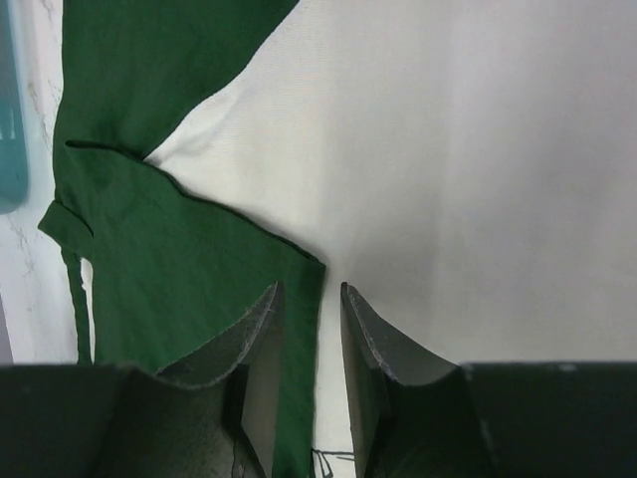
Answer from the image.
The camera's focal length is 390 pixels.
depth to the spot at 322,101 = 145 mm
the spot at 175,156 → the spot at 276,273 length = 90 mm
farther object (the spot at 406,374 | the spot at 276,273) = The spot at 276,273
